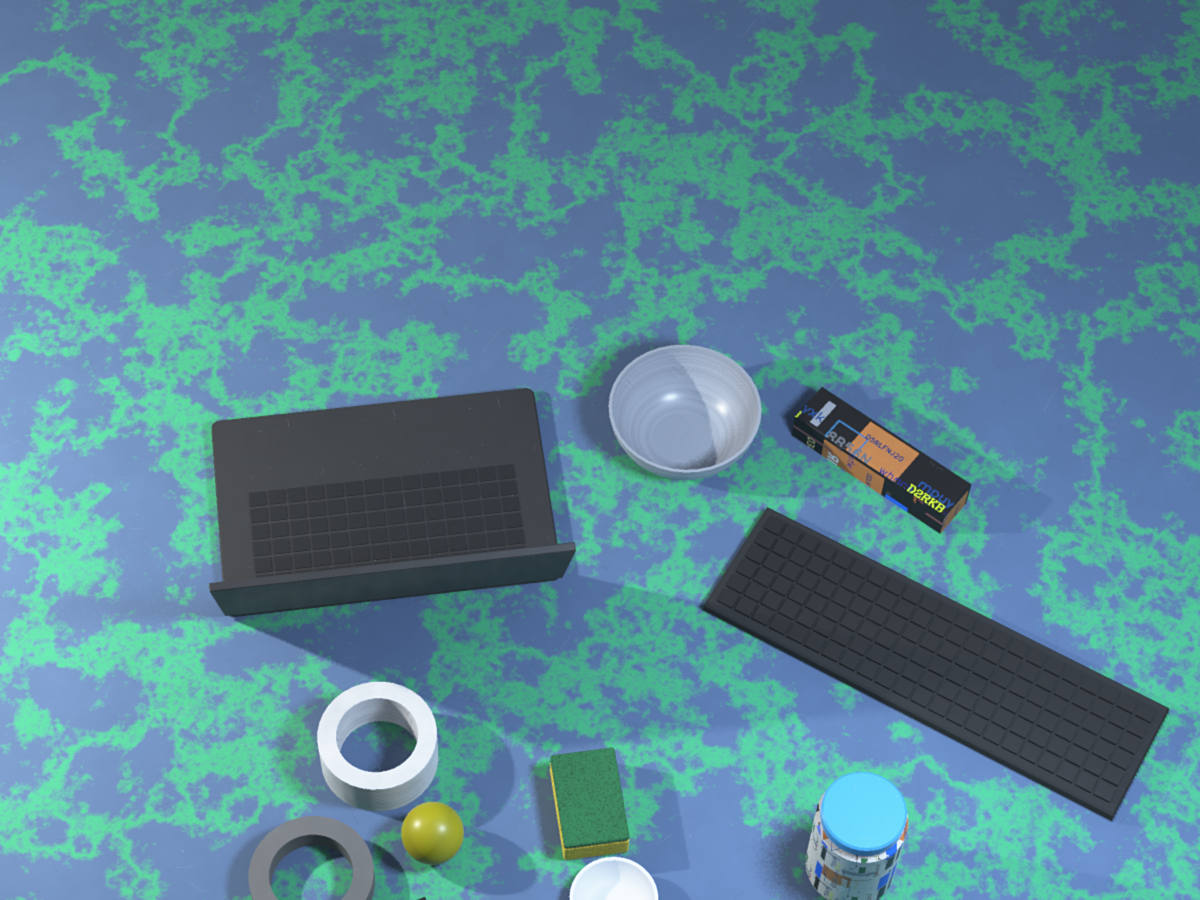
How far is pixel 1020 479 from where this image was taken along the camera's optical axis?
102.21 inches

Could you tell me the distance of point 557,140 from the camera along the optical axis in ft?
9.24

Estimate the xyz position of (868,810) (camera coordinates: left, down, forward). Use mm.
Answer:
(-235, 316, 2261)

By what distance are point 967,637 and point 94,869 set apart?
849 mm

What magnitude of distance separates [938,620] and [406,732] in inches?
20.55

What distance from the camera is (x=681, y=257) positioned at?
273.6 cm

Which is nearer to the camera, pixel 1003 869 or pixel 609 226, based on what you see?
pixel 1003 869

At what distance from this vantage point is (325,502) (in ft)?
8.37

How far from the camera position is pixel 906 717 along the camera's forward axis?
245.0cm

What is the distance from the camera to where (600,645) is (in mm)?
2485

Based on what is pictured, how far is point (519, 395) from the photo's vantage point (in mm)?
2623

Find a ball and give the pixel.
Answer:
(432, 833)

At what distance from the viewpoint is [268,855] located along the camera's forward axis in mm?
2335

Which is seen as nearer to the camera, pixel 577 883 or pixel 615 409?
pixel 577 883

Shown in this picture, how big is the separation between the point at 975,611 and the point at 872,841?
0.34 metres

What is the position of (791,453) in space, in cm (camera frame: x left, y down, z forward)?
(-19.3, 0.4, 260.7)

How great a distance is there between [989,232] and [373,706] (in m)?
0.86

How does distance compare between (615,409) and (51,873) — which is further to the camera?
(615,409)

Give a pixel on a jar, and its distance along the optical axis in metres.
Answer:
(857, 838), 2.247 metres
